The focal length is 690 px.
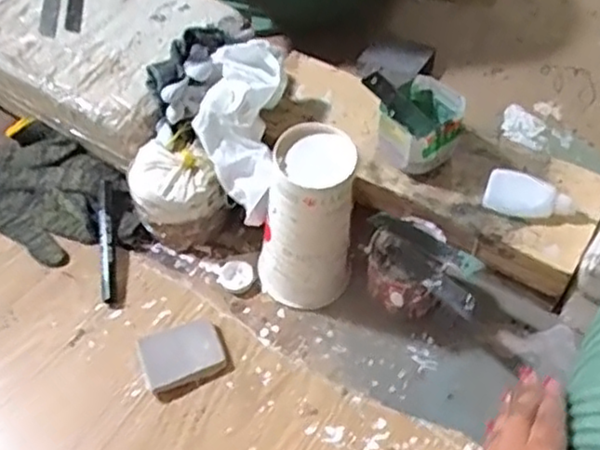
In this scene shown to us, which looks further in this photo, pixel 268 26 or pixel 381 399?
pixel 268 26

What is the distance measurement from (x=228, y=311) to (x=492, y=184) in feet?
0.852

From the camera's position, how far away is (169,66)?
2.145ft

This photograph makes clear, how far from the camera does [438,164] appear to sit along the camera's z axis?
626mm

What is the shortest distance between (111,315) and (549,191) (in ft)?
1.315

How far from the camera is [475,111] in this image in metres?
0.751

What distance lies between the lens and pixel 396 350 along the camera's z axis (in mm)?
608

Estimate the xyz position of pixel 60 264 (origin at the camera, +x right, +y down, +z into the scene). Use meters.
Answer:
(-0.234, 0.039, 0.668)

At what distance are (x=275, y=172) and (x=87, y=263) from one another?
9.71 inches

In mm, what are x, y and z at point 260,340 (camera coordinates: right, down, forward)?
(-36, 103, 613)

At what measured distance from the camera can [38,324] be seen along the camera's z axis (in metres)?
0.633

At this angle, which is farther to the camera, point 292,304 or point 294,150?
point 292,304

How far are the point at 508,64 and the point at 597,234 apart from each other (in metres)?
0.294

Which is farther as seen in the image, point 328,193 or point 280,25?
point 280,25

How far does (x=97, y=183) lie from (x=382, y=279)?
1.019 ft

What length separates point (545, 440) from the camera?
423 millimetres

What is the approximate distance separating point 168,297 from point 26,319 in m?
0.132

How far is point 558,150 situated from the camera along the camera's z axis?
723 mm

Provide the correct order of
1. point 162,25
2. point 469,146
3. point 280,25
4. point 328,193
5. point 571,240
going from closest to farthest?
point 328,193
point 571,240
point 469,146
point 162,25
point 280,25

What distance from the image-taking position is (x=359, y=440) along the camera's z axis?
55.7 cm

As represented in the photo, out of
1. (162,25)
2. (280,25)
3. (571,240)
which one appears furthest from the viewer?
(280,25)

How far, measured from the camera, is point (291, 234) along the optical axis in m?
0.545

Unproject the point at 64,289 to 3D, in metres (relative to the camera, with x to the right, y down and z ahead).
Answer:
(-0.224, 0.061, 0.652)
